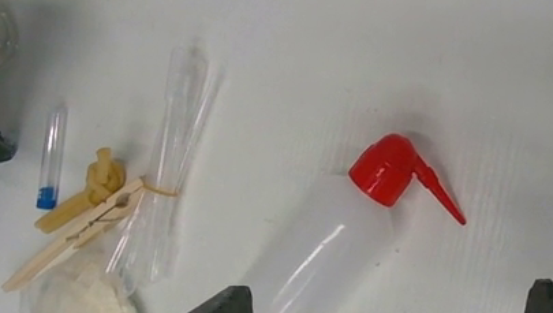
In camera coordinates, the squeeze bottle seen at (340, 250) has a depth of 34.5 centimetres.
Between the beige packet seen at (88, 306) and the spot at pixel (346, 138), the nearer to the camera turns out to be the spot at pixel (346, 138).
Of the two, the spot at pixel (490, 103) and the spot at pixel (133, 276), the farther is the spot at pixel (133, 276).
The squeeze bottle seen at (340, 250) lies at a distance from the beige packet seen at (88, 306) of about 23.5 centimetres.
The camera is separated from the spot at pixel (21, 186) by 55.0 centimetres.
